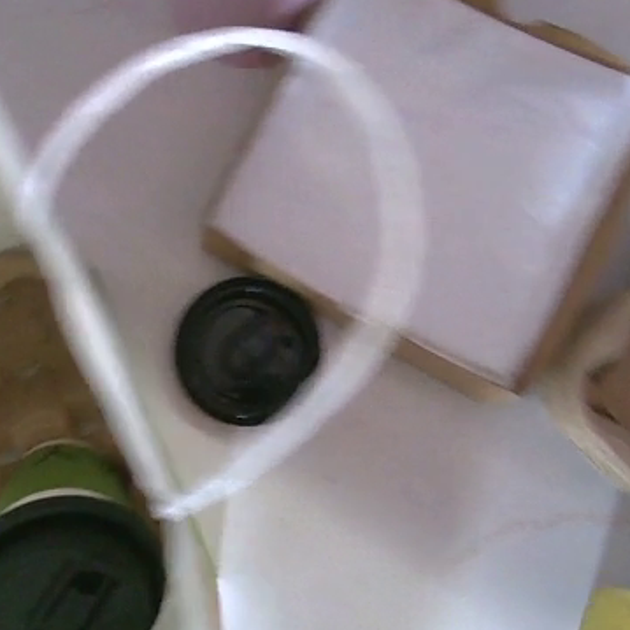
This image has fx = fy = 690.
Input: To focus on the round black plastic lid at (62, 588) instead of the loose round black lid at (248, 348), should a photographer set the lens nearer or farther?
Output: Nearer.
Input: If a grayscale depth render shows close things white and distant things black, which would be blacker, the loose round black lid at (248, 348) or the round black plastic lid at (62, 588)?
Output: The loose round black lid.
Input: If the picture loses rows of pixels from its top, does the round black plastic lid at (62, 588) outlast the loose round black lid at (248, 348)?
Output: Yes.
